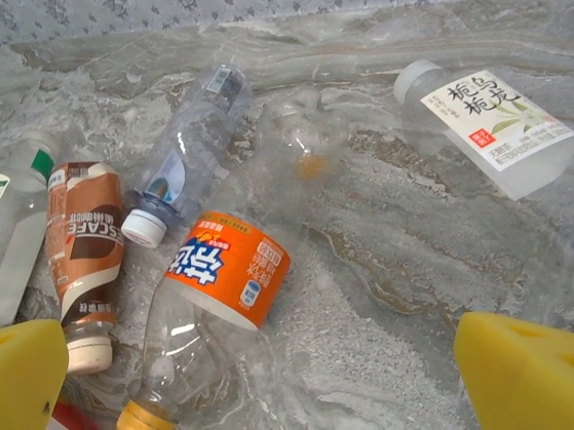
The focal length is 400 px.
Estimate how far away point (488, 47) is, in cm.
36.7
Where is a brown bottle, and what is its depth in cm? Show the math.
Location: (84, 236)
Edges: (84, 162), (84, 373)
Apparent span = 373 - 162 = 211 px
True span ≈ 16.3 cm
Depth = focal length · true span / apparent span = 400 · 16.3 / 211 = 30.9 cm
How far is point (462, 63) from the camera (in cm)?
36.5
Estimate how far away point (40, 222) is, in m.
0.373
